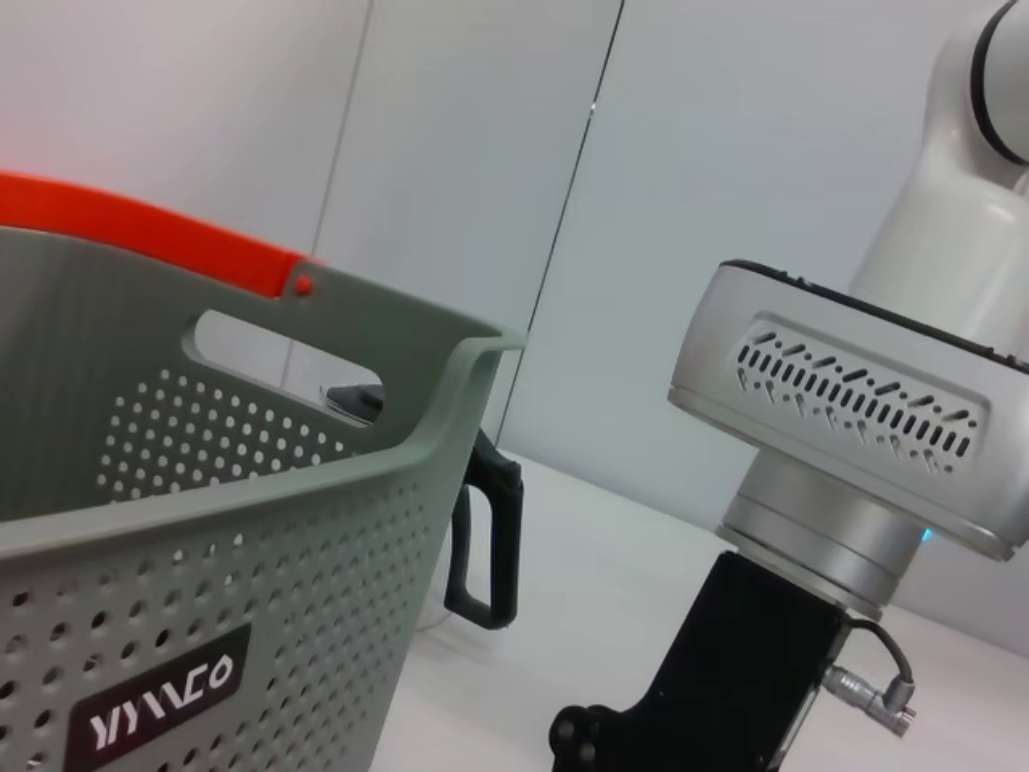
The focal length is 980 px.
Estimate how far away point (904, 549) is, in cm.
31.8
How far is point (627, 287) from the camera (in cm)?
92.8
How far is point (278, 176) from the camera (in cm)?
59.9
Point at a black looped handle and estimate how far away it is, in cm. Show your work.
Pixel: (491, 473)
Endpoints: (478, 625), (496, 449)
Apparent size = √((496 − 478)² + (625 − 449)²) = 177 px
True size ≈ 9.6 cm
Depth = focal length × true size / apparent size = 980 × 9.6 / 177 = 53.2 cm
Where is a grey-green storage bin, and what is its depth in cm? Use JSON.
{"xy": [219, 547], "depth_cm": 23.8}
